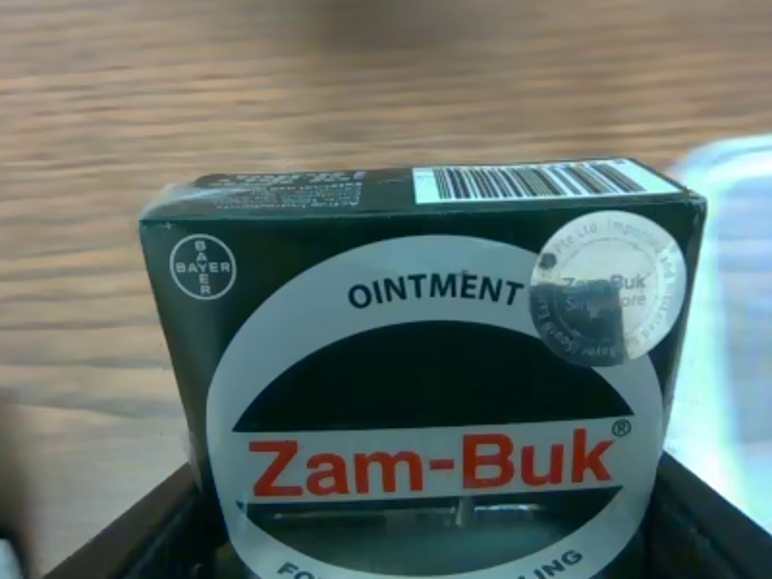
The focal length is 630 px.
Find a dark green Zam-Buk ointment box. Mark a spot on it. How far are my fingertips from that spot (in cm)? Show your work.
Where the fingertips would meet: pixel (406, 481), depth ~ 9.5 cm
Dark green Zam-Buk ointment box: pixel (423, 317), depth ~ 6.8 cm
Ahead = object depth - fingertip depth = 6.8 - 9.5 = -2.7 cm
Right of the fingertips ~ 0.2 cm
Down from the fingertips ~ -2.7 cm
Straight-line distance = sqrt(ahead**2 + right**2 + down**2) = sqrt((-2.7)**2 + 0.2**2 + (-2.7)**2) = 3.8 cm
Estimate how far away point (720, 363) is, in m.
0.267
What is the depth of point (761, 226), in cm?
26.7
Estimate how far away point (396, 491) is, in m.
0.074
